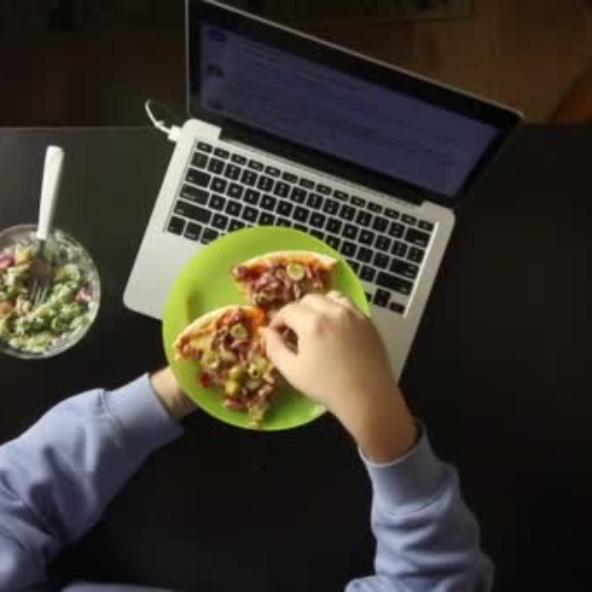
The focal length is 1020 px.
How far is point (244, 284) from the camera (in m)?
1.020
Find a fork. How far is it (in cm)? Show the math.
Pixel: (44, 227)
Edges: (33, 307), (54, 146)
Size in the image = √((54 - 33)² + (307 - 146)²) = 162 px
True size ≈ 16.9 cm
Distance = focal length · true size / size in the image = 1020 · 16.9 / 162 = 106.4 cm
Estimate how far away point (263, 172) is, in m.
1.056
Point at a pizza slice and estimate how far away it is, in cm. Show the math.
Pixel: (232, 359)
Edges: (206, 314), (265, 412)
Size in the image = √((265 - 206)² + (412 - 314)²) = 114 px
True size ≈ 11.2 cm
Distance = focal length · true size / size in the image = 1020 · 11.2 / 114 = 100.2 cm
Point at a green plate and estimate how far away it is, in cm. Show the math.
Pixel: (224, 291)
Edges: (227, 423), (253, 227)
Size in the image = √((253 - 227)² + (423 - 227)²) = 198 px
True size ≈ 19.7 cm
Distance = focal length · true size / size in the image = 1020 · 19.7 / 198 = 101.5 cm
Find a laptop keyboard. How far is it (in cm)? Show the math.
Pixel: (308, 212)
Edges: (184, 180), (423, 257)
Size in the image = √((423 - 184)² + (257 - 180)²) = 251 px
True size ≈ 25.9 cm
Distance = focal length · true size / size in the image = 1020 · 25.9 / 251 = 105.3 cm
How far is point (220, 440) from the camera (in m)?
1.069
